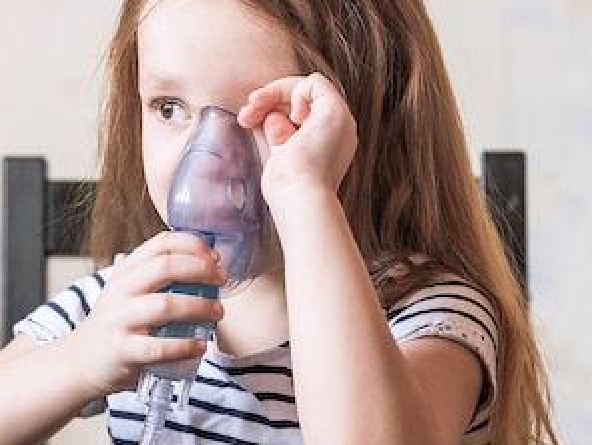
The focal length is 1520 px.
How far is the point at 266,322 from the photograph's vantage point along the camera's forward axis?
45.0 inches

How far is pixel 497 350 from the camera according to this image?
1106mm

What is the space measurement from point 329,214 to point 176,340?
0.41ft

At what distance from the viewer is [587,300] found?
2.09 metres

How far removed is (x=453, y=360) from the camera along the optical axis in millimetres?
1018

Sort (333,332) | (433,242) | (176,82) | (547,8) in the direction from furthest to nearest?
(547,8)
(433,242)
(176,82)
(333,332)

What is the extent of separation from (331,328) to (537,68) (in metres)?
1.29

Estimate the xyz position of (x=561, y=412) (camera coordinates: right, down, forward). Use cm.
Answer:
(36, 26, 210)

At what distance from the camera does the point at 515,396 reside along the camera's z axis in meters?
1.16

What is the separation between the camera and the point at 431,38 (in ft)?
3.94

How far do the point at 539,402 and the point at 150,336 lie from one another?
1.68 ft

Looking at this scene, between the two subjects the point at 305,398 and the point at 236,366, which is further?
the point at 236,366

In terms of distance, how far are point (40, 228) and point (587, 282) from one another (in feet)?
3.32

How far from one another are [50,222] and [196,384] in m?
0.24

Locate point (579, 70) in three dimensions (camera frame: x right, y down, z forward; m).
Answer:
(0.38, -0.20, 2.08)

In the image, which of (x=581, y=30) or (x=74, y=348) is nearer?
(x=74, y=348)

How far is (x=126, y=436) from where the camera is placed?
1.17m

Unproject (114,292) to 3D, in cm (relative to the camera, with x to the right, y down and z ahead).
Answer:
(-10, 4, 83)

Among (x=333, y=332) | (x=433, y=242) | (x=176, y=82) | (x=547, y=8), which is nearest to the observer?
(x=333, y=332)

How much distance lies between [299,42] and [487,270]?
237 mm

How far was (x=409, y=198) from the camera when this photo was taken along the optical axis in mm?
1180

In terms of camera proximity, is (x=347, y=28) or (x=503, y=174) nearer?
(x=347, y=28)

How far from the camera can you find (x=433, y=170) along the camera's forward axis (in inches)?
46.3
